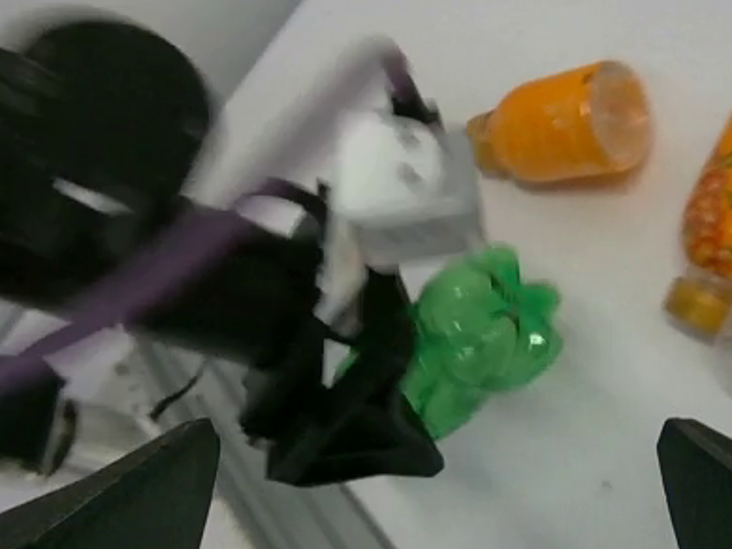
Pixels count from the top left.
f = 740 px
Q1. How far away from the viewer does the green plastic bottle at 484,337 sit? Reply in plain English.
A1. It's roughly 11.7in from the lens.

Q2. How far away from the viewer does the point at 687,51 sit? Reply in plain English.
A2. It's roughly 17.8in from the lens.

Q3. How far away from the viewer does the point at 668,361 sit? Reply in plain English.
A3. It's roughly 15.0in from the lens.

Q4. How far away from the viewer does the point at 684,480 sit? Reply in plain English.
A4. It's roughly 5.0in from the lens.

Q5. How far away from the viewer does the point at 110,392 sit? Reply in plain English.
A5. It's roughly 26.5in from the lens.

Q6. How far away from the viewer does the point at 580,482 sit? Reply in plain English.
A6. It's roughly 15.2in from the lens.

